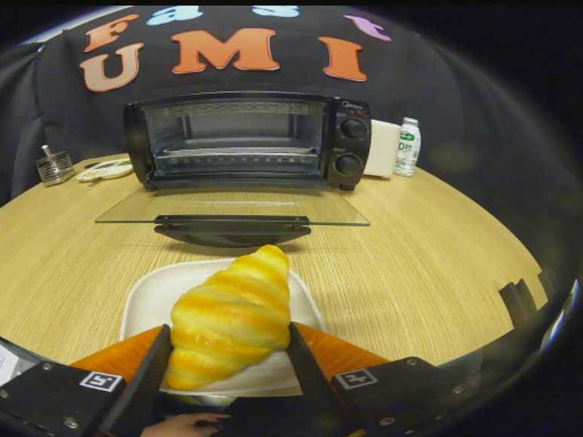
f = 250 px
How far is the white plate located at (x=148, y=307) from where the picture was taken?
152 millimeters
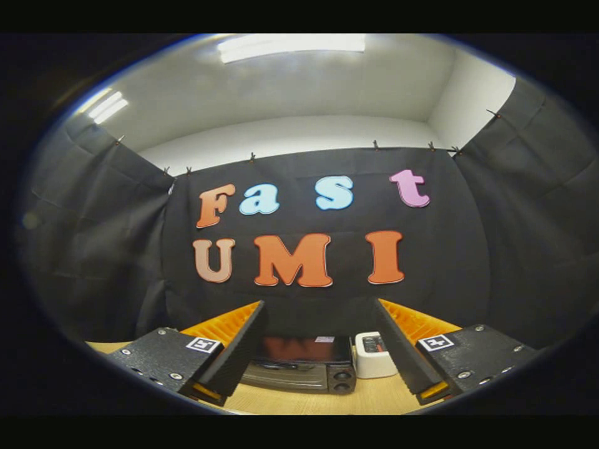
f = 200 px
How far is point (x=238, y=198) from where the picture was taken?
1141 millimeters
